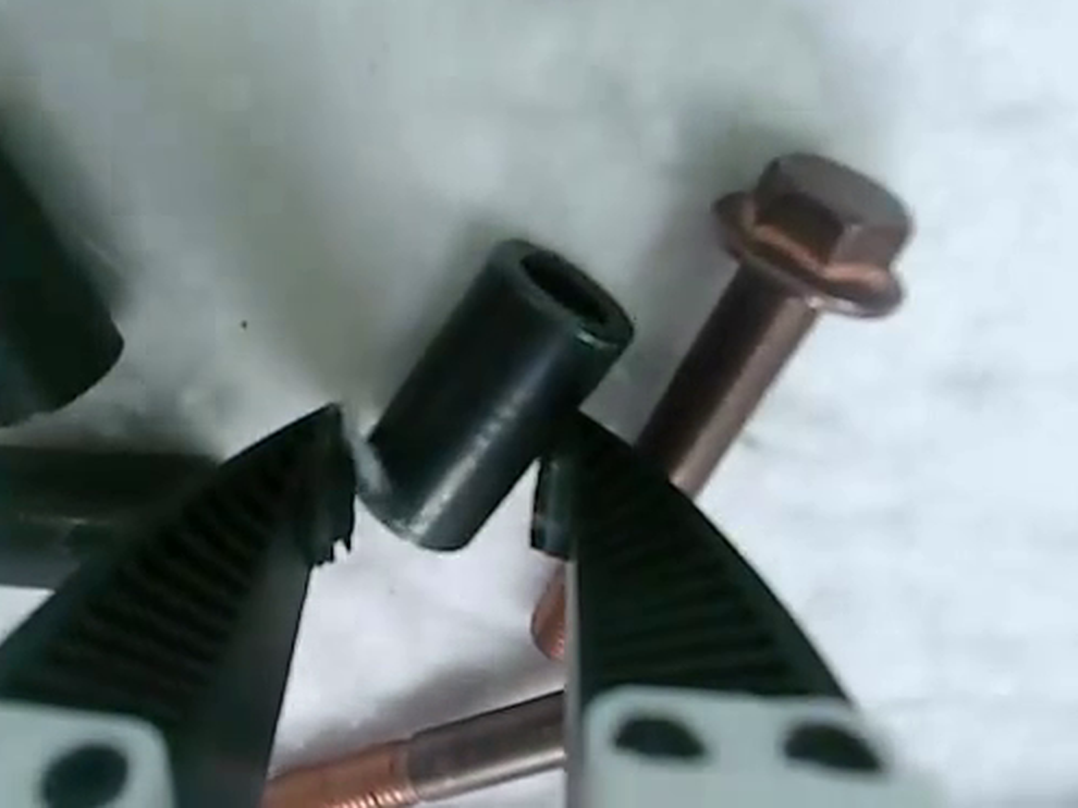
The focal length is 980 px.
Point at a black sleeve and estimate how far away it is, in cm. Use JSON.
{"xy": [493, 390], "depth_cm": 12.0}
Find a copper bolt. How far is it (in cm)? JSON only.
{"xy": [765, 319], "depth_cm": 11.6}
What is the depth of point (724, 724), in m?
0.076
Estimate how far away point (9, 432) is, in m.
0.140
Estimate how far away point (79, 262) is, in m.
0.125
